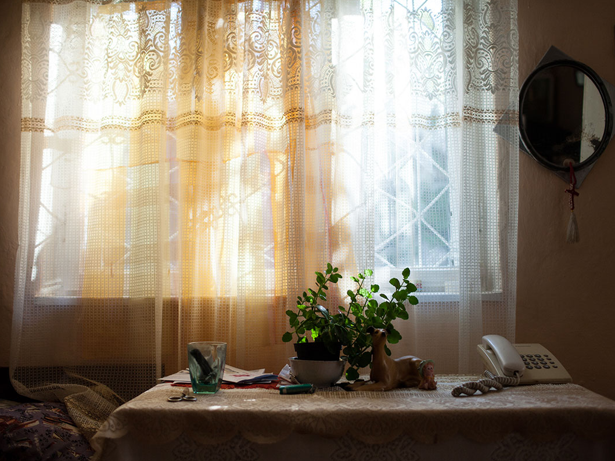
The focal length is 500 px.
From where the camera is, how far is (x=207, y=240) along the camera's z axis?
2.06 meters

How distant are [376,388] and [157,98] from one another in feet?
4.86

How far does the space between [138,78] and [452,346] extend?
1714 mm

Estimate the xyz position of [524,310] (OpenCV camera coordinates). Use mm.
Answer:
(913, 338, 2117)

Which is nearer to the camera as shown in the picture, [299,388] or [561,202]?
[299,388]

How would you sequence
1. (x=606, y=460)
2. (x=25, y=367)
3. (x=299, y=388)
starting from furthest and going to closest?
1. (x=25, y=367)
2. (x=299, y=388)
3. (x=606, y=460)

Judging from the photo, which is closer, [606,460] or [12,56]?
[606,460]

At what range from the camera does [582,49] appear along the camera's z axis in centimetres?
216

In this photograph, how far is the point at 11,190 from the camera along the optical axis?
2.25 meters

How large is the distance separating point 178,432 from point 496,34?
6.24 feet

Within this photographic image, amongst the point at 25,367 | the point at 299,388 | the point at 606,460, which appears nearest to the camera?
the point at 606,460

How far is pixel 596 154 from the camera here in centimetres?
211

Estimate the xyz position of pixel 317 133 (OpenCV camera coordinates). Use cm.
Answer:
(4, -39, 205)

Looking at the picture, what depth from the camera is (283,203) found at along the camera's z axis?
205cm

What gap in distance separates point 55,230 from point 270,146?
96 cm

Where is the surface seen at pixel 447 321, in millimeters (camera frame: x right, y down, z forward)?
(566, 367, 2039)

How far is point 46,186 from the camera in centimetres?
213

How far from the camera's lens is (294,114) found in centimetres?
205

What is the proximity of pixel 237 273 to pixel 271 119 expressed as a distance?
649 millimetres

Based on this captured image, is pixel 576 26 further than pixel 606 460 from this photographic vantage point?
Yes

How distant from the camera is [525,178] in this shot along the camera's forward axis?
2.16 m

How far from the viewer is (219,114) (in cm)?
211

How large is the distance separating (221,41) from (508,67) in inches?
46.9
